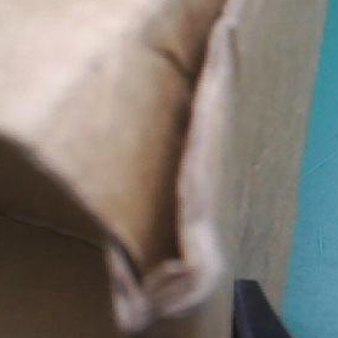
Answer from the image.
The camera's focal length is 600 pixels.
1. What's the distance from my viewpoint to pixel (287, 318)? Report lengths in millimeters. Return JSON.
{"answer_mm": 225}
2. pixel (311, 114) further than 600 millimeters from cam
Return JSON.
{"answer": false}
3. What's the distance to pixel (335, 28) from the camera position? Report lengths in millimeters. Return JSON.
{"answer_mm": 303}
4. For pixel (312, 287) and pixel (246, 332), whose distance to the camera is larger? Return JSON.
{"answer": "pixel (312, 287)"}
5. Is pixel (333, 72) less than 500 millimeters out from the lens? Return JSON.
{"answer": true}
